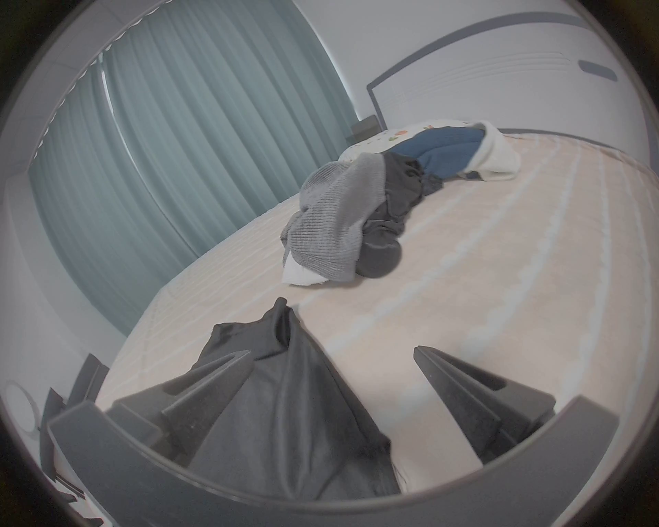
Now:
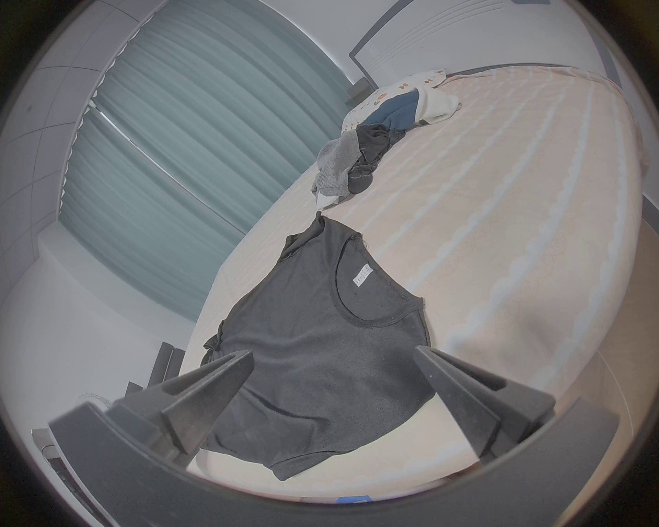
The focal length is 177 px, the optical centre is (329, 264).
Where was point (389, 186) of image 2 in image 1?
[457, 295]
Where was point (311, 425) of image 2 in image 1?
out of view
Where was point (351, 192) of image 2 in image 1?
[359, 275]
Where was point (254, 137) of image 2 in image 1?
[237, 147]
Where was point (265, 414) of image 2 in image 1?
out of view
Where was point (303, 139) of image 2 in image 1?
[290, 164]
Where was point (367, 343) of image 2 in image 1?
out of view
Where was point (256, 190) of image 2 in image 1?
[222, 209]
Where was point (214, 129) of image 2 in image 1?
[197, 125]
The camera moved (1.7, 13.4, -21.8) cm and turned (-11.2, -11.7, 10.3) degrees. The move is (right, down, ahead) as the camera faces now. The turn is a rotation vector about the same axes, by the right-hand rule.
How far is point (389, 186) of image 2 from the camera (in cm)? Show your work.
Same point in image 1: (457, 295)
Lens distortion: too large to triangulate
Depth by eye ≈ 32.6 cm
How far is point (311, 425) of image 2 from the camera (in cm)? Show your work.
Same point in image 1: out of view, so can't triangulate
Depth by eye ≈ 15.1 cm
